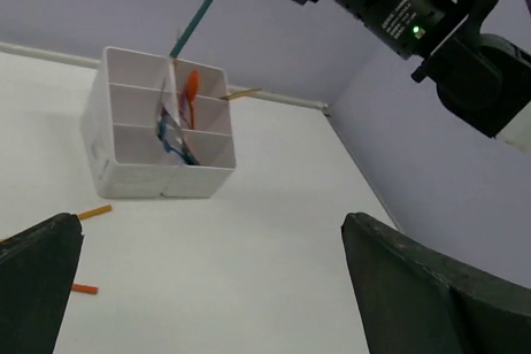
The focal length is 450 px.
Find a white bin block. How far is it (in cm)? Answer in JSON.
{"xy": [131, 166], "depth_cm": 54.2}
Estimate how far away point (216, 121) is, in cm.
66.6
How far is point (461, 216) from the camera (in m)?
0.847
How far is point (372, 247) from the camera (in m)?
0.124
